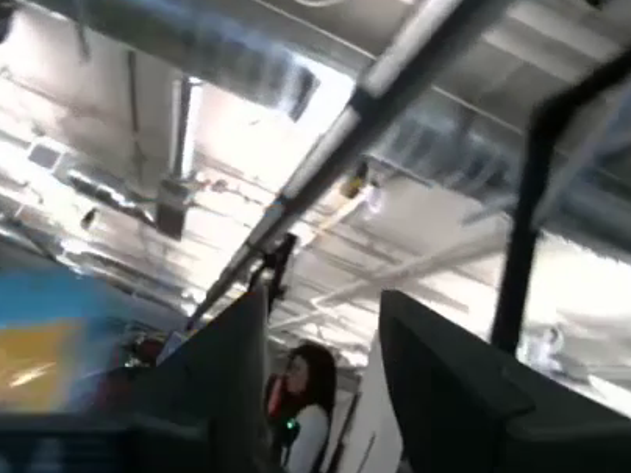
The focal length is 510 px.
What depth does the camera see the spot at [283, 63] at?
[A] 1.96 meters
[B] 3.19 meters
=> A
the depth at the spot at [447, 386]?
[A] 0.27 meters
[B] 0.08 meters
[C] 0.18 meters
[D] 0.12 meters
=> B
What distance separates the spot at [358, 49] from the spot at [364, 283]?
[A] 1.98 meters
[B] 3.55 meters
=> A
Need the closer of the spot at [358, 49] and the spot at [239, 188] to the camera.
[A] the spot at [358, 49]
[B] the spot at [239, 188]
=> A
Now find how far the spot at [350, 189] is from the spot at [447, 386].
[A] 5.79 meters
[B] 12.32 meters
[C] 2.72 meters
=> C
